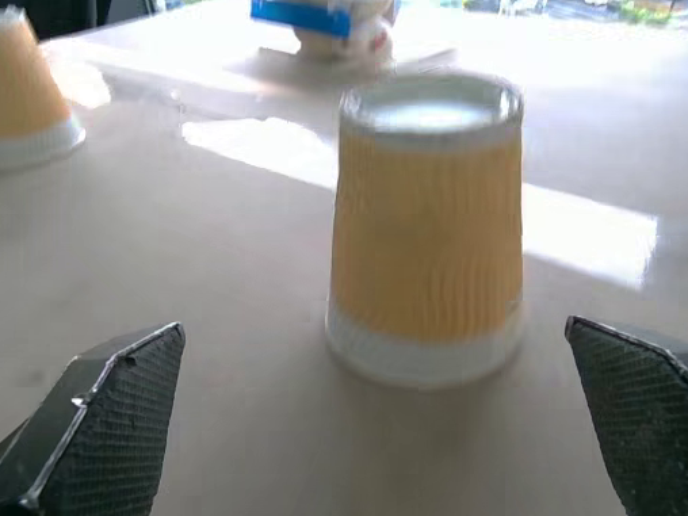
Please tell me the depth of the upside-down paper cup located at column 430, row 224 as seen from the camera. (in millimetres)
It's 159 millimetres away.

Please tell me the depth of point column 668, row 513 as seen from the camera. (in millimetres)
It's 72 millimetres away.

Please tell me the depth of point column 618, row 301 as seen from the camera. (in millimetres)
It's 195 millimetres away.

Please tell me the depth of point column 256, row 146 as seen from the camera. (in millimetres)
It's 342 millimetres away.

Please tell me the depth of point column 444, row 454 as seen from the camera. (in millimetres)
It's 151 millimetres away.

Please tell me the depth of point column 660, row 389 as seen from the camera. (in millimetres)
It's 76 millimetres away.

